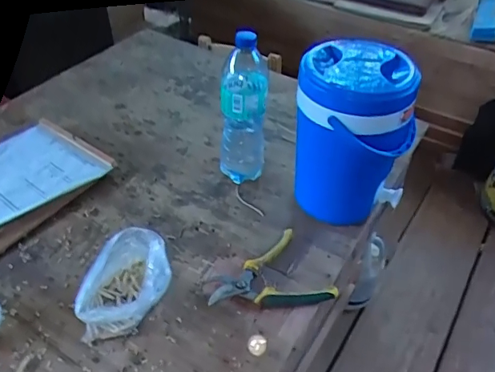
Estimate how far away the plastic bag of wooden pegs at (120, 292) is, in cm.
66.9
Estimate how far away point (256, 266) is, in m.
0.695
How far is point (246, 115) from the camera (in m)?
0.791
